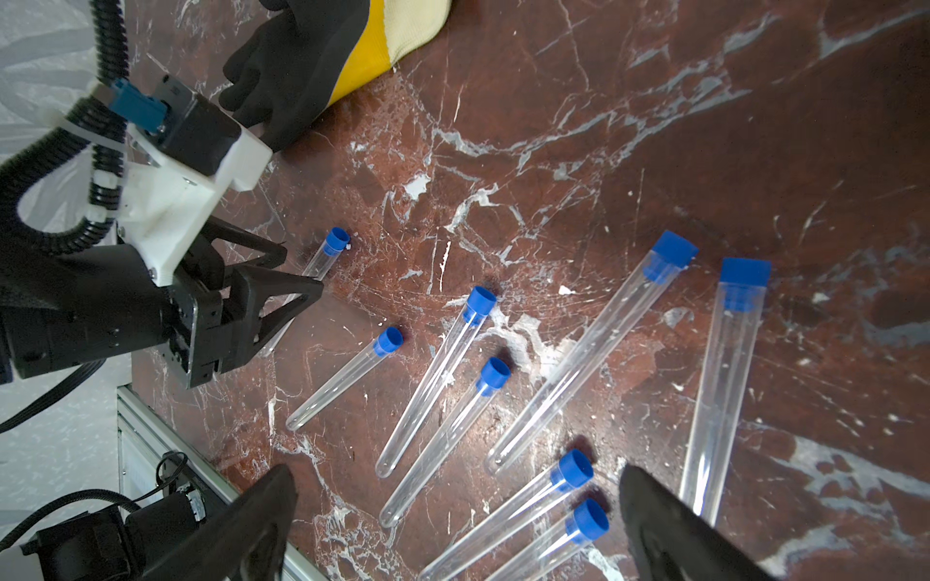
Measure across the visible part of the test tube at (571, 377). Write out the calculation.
Actual span: about 16.3 cm
Endpoints: (494, 474), (683, 238)
Span in pixels = sqrt((683 - 494)^2 + (474 - 238)^2) = 302 px
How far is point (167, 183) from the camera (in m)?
0.16
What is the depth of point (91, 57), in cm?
47.3
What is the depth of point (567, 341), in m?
0.18
